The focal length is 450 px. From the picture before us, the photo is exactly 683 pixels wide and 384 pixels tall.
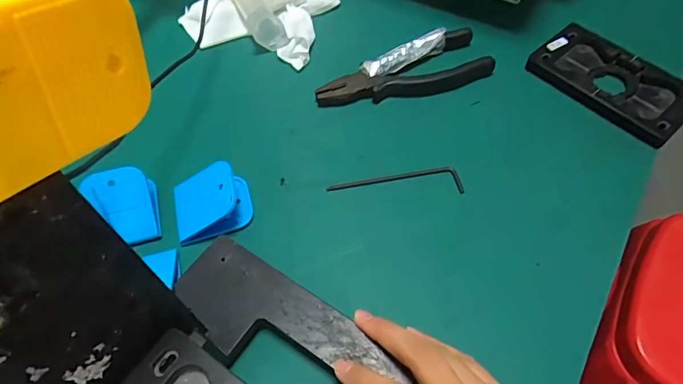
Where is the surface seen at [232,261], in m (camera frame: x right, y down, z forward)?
(-0.073, 0.046, 0.299)

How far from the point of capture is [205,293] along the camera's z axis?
0.951ft

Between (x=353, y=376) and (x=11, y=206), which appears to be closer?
(x=11, y=206)

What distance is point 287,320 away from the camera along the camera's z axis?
0.916ft

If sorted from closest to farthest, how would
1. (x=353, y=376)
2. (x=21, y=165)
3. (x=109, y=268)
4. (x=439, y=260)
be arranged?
(x=21, y=165) → (x=109, y=268) → (x=353, y=376) → (x=439, y=260)

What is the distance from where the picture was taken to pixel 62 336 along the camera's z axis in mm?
170

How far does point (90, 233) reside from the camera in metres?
0.16

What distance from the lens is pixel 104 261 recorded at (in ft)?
0.56

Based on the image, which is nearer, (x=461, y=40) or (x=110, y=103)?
(x=110, y=103)

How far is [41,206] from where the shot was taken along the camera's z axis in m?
0.14

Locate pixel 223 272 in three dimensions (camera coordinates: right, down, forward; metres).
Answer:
(-0.078, 0.053, 0.296)

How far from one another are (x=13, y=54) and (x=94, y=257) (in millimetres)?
82

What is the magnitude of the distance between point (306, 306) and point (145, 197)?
0.15 m

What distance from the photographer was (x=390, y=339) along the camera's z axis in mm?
254

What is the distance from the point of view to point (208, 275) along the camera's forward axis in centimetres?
29.5

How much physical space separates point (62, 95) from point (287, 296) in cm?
19.4

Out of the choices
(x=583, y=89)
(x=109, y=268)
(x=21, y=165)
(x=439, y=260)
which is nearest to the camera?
(x=21, y=165)

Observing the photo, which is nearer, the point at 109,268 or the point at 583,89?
the point at 109,268

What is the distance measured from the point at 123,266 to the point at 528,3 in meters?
0.46

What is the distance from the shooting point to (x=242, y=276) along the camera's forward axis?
29.4cm

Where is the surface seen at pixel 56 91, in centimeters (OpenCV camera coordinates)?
(-7.5, -2.6, 11.8)

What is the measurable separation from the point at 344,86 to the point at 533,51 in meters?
0.17

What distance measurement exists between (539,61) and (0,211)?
15.82 inches
